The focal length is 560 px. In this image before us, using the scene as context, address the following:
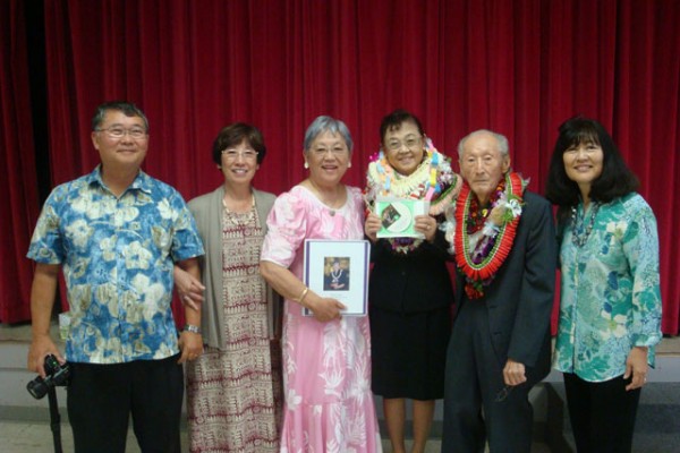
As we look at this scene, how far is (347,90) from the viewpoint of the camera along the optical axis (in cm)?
372

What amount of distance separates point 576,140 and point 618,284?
20.9 inches

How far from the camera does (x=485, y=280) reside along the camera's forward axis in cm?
206

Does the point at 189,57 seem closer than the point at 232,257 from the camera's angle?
No

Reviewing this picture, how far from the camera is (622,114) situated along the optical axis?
3.62 meters

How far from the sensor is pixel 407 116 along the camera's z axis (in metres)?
2.34

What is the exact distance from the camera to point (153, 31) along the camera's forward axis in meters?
3.89

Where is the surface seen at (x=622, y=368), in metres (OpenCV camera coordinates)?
(1.00, 0.50, 1.98)

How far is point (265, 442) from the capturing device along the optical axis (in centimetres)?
238

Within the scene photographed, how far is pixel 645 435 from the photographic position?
2648 millimetres

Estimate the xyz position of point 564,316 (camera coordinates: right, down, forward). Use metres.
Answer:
(0.84, 0.33, 2.09)

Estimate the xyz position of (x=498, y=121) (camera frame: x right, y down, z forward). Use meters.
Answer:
(1.03, -0.68, 3.66)

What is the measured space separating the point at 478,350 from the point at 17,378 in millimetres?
2714

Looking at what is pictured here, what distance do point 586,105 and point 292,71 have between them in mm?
1949

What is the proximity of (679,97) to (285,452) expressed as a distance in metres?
3.27

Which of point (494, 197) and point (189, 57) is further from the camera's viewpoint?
point (189, 57)

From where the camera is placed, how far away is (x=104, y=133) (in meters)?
1.99

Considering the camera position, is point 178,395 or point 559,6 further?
point 559,6

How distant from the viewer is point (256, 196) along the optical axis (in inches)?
93.6

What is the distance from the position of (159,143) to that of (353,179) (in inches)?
54.8

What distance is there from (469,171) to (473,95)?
180 cm
